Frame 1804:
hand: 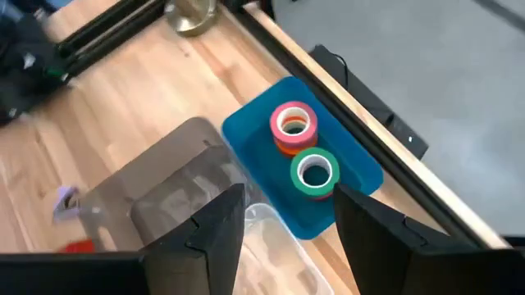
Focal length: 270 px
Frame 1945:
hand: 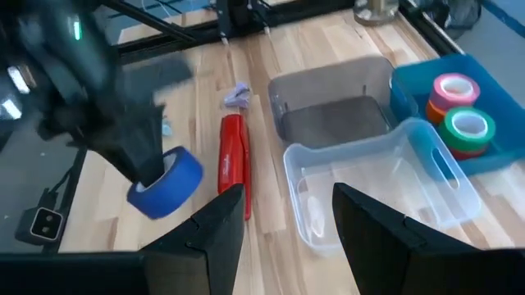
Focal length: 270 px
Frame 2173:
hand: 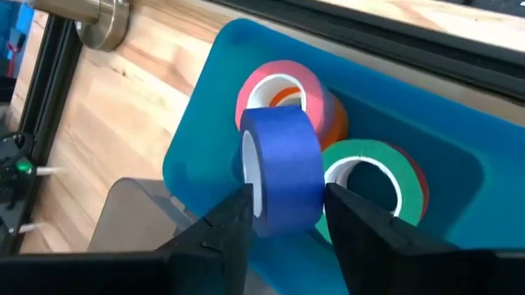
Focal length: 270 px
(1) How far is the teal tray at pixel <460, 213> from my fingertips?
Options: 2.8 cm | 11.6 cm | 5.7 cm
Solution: 11.6 cm
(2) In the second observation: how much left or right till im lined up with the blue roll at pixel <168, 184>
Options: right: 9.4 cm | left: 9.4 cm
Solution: left: 9.4 cm
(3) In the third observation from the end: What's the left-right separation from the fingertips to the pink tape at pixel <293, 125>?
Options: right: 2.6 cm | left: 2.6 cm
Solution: right: 2.6 cm
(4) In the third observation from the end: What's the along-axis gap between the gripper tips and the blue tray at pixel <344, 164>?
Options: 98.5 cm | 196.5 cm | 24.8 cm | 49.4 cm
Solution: 24.8 cm
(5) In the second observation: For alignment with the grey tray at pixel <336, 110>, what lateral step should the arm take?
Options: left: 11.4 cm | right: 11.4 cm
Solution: right: 11.4 cm
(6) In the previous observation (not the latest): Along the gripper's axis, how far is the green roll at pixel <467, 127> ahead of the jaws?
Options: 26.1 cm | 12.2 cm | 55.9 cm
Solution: 26.1 cm
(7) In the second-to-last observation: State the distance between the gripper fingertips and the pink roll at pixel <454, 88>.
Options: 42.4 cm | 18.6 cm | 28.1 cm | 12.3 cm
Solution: 42.4 cm
